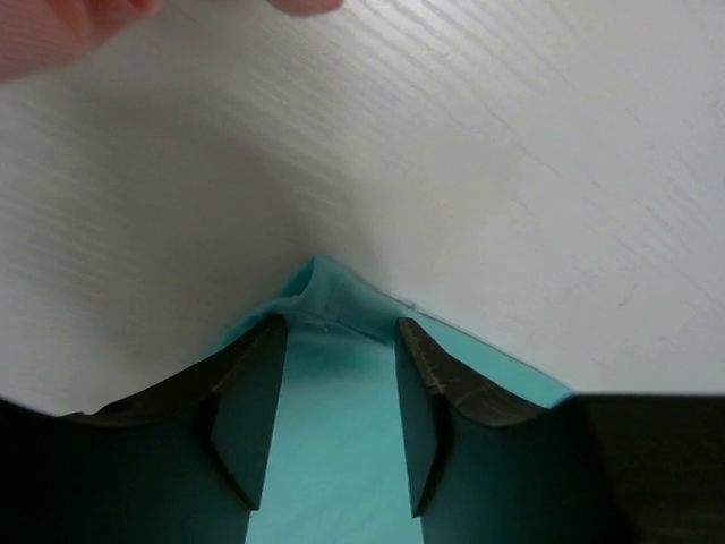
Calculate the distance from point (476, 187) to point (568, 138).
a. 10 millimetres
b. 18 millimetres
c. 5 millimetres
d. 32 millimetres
d.
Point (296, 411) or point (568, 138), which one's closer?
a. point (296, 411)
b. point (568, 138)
b.
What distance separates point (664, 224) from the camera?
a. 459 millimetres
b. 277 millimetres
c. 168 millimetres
c.
